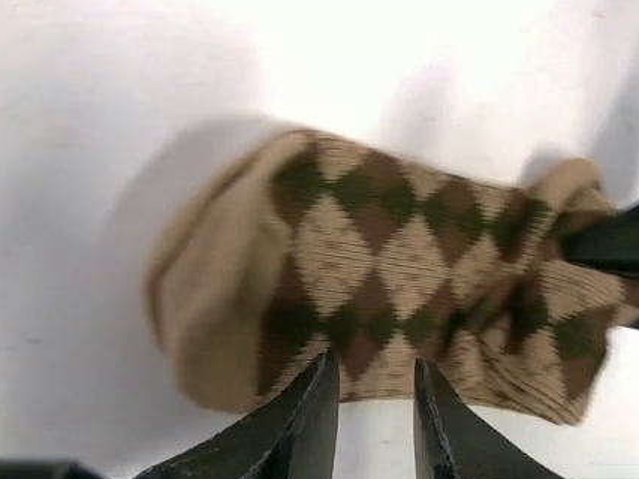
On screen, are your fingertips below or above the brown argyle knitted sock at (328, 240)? Below.
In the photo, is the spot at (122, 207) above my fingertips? Yes.
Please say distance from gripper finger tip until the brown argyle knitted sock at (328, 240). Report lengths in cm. ~4.0 centimeters.
